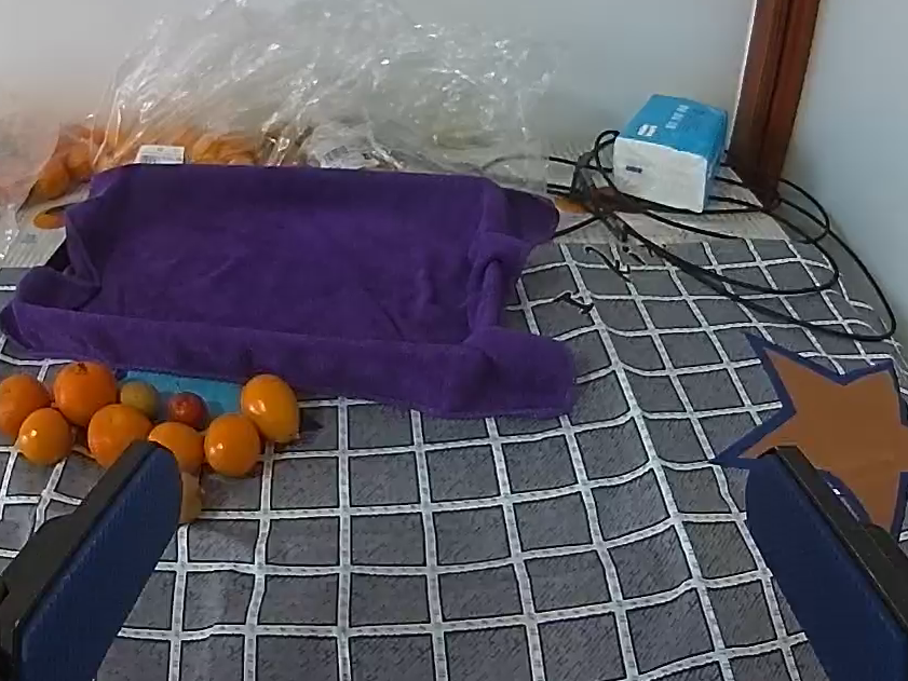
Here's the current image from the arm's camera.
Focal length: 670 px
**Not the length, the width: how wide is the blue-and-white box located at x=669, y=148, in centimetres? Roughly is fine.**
about 9 cm

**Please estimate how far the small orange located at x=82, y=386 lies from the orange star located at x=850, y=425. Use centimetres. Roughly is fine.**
about 48 cm

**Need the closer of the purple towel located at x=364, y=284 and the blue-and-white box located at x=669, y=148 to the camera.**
the purple towel

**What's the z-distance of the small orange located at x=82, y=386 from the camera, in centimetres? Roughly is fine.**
about 34 cm

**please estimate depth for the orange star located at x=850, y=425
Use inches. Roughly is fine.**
about 15 in

